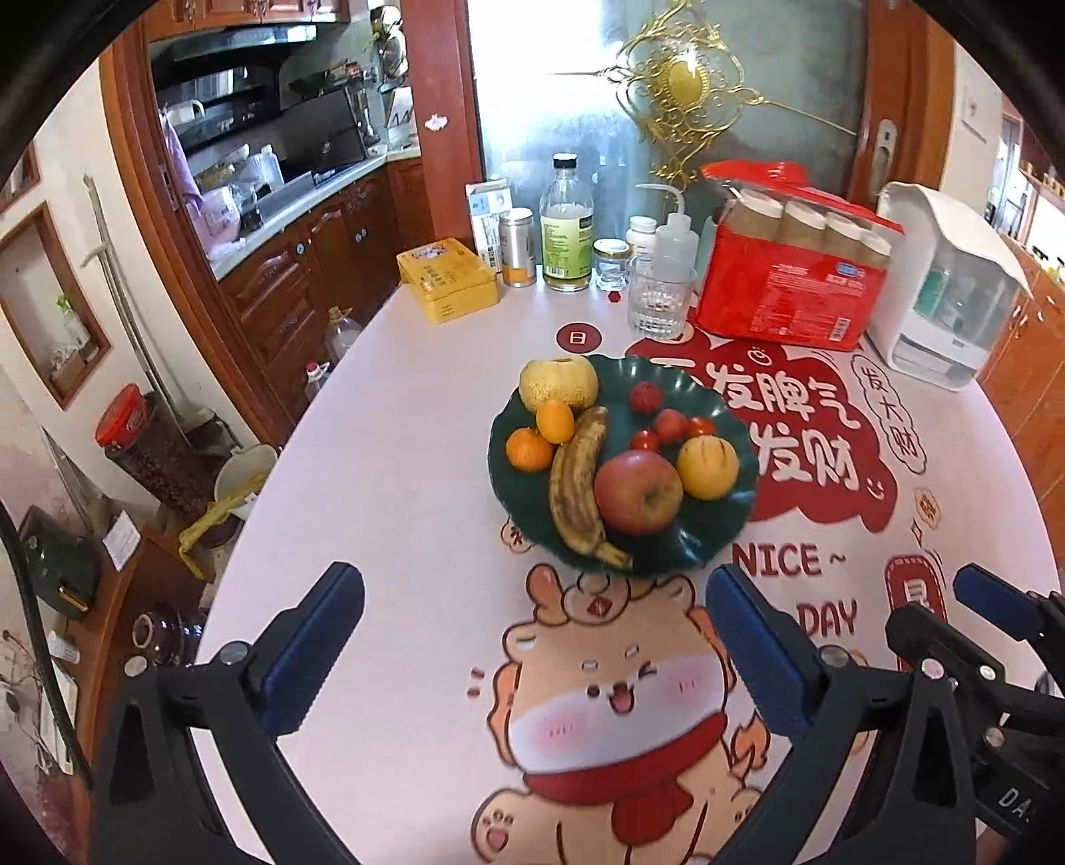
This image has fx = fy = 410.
- Ranking the objects by how close they appear to the image's bottom edge, closest first, does the red apple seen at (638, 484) rank above the red multipack?
(1) no
(2) yes
- (2) yes
- To keep a napkin apart from the red multipack, which side of the photo, left or right, should it be placed on?
(1) left
(2) right
- (1) left
- Reading the image from left to right, which do you come to first, the red multipack or the red apple?
(1) the red apple
(2) the red multipack
- (1) the red apple
